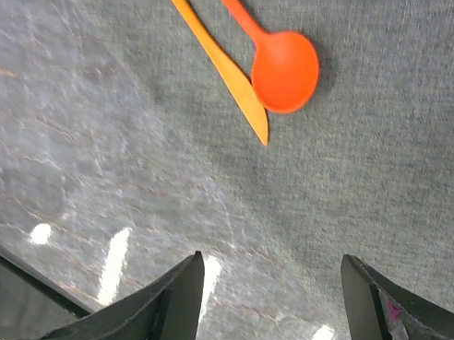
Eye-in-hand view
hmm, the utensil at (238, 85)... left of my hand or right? left
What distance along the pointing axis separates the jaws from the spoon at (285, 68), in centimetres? 10.5 centimetres
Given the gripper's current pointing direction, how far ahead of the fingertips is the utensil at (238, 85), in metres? 0.119 metres
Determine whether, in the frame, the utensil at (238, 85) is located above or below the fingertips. above
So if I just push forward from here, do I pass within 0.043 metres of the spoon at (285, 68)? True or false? true
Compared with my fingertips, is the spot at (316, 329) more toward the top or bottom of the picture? bottom
